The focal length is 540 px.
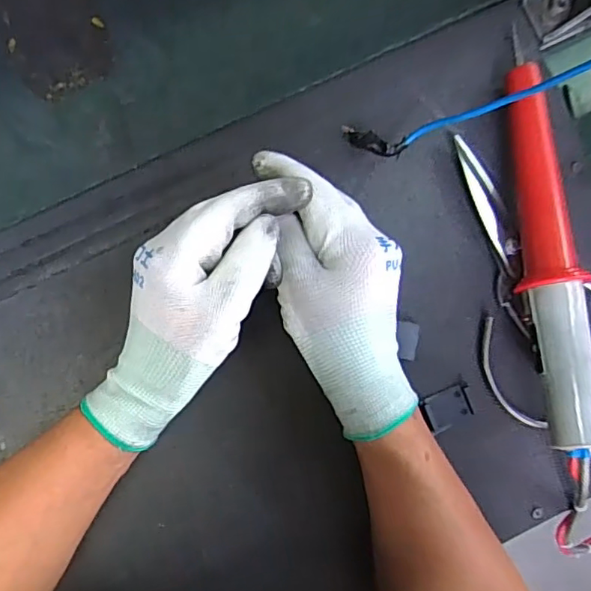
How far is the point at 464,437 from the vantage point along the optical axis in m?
0.394

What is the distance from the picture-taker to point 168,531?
340 millimetres

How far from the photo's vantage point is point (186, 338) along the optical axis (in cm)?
28.3

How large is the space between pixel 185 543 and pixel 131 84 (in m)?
0.315

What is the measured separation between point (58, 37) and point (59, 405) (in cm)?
25.3

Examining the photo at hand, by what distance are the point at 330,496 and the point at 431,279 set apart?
0.166 metres

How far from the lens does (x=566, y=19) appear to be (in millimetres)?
445

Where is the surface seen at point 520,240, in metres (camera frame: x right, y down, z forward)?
(0.146, -0.033, 0.404)

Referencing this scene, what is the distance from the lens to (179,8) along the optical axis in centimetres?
39.5

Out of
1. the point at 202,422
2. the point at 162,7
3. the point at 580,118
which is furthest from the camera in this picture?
the point at 580,118

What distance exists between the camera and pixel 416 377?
38.8 centimetres

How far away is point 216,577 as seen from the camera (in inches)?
13.37

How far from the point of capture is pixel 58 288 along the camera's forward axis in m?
0.344

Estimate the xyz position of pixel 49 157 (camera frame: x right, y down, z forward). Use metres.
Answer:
(-0.169, -0.092, 0.358)

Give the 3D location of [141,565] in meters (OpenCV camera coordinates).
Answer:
(-0.103, 0.181, 0.331)

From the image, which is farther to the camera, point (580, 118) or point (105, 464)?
point (580, 118)

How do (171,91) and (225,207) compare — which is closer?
(225,207)

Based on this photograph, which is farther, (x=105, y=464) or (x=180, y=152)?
(x=180, y=152)

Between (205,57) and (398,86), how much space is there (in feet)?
0.449

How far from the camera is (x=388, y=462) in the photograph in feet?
1.065

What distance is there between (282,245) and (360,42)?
177mm

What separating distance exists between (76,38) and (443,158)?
0.267 metres

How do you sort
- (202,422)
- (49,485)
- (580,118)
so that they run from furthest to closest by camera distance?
(580,118) > (202,422) > (49,485)
